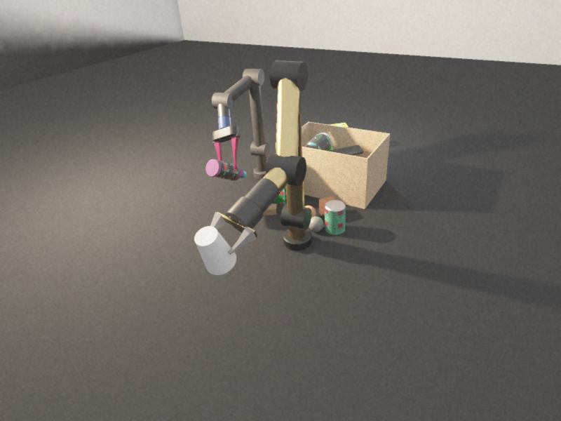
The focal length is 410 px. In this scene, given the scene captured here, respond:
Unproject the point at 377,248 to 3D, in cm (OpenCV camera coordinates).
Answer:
(33.6, 13.2, 140.3)

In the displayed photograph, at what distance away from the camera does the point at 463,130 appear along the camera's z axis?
7.255ft

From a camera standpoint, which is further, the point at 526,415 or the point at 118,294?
the point at 118,294

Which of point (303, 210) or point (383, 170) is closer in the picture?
point (303, 210)

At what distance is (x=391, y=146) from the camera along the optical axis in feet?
6.876

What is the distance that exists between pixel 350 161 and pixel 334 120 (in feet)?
3.241

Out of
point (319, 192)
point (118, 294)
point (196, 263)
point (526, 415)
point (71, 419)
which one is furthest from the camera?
point (319, 192)

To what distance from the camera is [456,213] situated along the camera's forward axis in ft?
5.086

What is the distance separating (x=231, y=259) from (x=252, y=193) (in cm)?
17.0

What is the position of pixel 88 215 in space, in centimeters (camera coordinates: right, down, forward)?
(-81.3, 1.9, 171.4)

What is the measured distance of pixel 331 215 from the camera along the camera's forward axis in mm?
1436

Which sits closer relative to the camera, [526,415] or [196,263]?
[526,415]

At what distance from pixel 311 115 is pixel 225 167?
119.1 centimetres

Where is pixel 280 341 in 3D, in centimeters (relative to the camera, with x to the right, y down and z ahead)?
(0.1, 35.4, 109.8)

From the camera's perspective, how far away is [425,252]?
4.488ft

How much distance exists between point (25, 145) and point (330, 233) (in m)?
2.015

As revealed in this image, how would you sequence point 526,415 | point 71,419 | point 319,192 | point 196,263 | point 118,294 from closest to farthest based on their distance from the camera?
point 526,415 → point 71,419 → point 118,294 → point 196,263 → point 319,192

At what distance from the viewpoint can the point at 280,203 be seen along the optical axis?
5.535 feet

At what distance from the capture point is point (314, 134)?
1.867 m

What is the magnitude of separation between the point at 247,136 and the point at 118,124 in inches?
36.77

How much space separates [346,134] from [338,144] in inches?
2.51

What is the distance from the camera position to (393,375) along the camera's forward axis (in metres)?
0.991

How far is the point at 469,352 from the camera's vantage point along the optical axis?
1031mm
